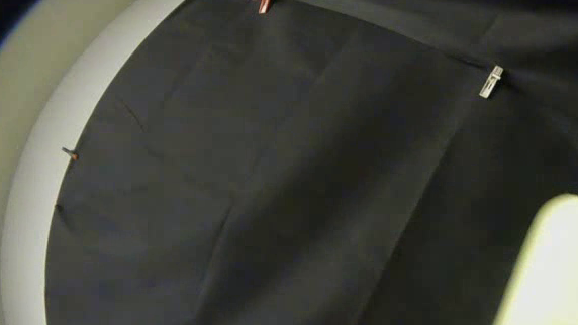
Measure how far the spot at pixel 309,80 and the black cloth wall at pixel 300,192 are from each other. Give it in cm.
33.1 cm
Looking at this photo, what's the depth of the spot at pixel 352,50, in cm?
84.4 cm
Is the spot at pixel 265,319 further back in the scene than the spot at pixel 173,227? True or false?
False
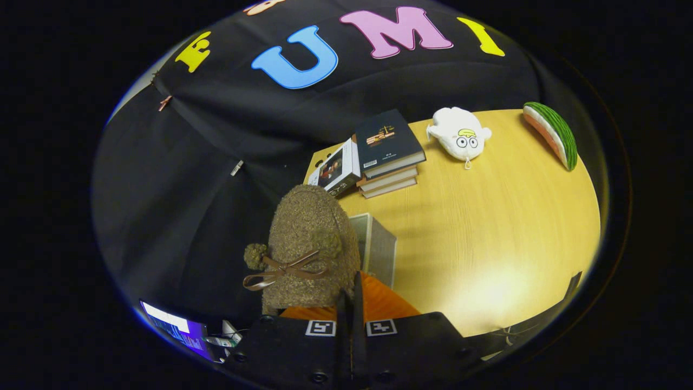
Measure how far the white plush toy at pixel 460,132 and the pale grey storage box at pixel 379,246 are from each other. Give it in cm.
39.3 cm
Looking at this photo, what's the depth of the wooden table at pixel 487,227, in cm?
31.8 cm
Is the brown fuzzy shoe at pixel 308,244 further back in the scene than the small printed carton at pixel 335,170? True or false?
False
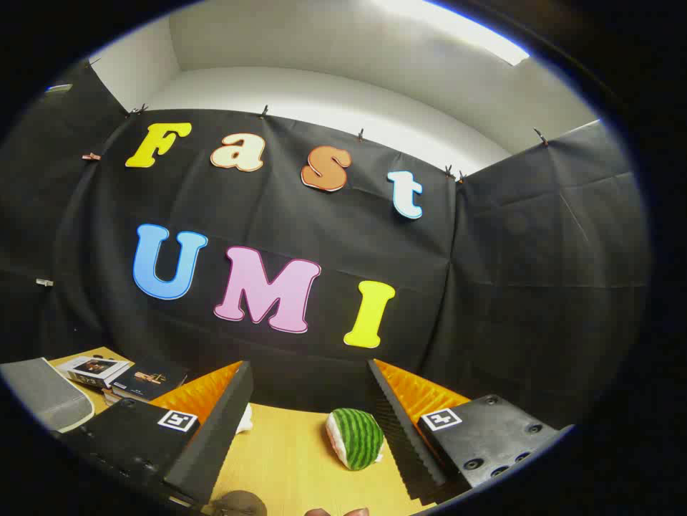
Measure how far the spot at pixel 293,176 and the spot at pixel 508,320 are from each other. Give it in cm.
112.3 cm
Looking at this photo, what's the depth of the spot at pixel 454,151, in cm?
147.4 cm
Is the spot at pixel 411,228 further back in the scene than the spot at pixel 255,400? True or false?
True
